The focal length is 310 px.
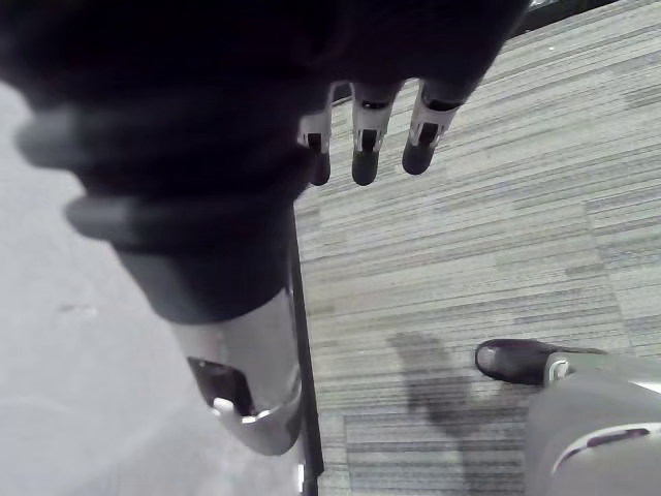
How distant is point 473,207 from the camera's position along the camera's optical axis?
2.086ft

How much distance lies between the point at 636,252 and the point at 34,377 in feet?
2.61

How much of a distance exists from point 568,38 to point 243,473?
0.99 meters

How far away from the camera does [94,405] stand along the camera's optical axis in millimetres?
267

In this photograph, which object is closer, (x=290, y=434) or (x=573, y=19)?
(x=290, y=434)

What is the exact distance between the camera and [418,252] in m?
0.66

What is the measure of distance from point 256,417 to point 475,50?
110mm

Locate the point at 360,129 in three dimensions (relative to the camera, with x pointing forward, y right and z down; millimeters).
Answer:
(162, 21, -67)

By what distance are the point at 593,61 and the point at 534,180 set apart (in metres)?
0.28

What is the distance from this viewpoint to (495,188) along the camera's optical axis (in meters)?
0.63

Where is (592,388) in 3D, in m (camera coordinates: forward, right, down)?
(0.283, 0.249, 0.118)

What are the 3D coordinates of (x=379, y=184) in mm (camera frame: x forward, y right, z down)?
(744, 139, -179)

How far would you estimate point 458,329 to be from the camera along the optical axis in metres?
0.59

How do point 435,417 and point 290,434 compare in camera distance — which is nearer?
point 290,434

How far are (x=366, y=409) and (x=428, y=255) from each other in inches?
13.27

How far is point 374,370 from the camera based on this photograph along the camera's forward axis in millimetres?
636

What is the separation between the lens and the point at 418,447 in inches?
22.41

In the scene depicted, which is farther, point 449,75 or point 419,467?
point 419,467

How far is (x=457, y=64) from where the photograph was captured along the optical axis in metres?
0.08

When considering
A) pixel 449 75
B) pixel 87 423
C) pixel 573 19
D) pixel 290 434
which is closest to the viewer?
pixel 449 75

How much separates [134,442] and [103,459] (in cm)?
2.9

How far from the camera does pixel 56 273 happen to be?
269 millimetres

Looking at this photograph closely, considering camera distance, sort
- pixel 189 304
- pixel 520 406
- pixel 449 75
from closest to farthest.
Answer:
pixel 189 304
pixel 449 75
pixel 520 406
